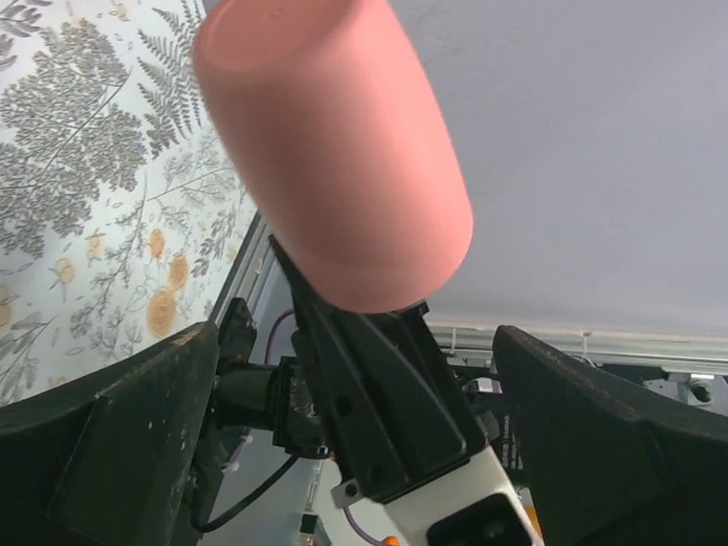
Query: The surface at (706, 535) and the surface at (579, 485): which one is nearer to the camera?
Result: The surface at (706, 535).
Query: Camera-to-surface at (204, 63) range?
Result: ~12.0 cm.
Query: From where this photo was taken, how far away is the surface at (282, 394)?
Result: ~42.0 cm.
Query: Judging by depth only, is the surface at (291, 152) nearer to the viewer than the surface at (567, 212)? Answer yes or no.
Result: Yes.
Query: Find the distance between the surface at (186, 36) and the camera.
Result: ~39.3 cm.
